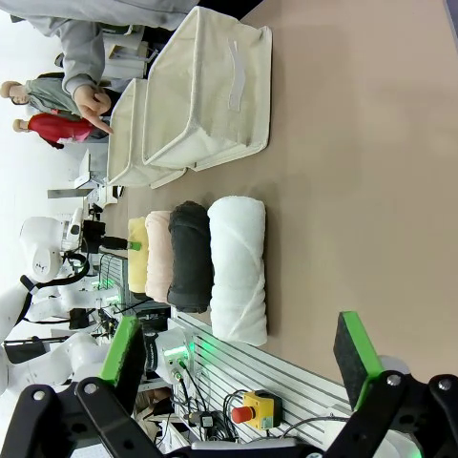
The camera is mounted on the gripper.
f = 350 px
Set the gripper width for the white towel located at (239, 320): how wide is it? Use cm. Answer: Roughly 6.9 centimeters
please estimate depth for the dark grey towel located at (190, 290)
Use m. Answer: Roughly 0.626 meters
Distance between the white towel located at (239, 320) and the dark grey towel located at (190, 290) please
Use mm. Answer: Roughly 186 millimeters
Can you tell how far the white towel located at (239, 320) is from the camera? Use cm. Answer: Roughly 46.5 centimeters
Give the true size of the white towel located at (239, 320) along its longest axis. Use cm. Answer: Roughly 20.5 centimeters
